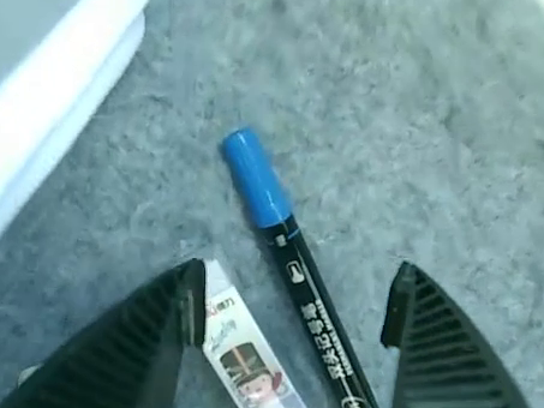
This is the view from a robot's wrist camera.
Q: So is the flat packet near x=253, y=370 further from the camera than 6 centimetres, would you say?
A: yes
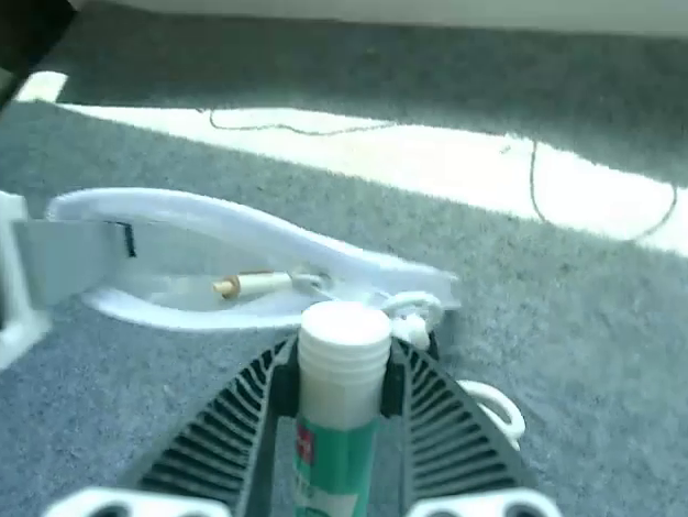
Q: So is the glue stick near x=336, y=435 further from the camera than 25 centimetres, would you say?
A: no
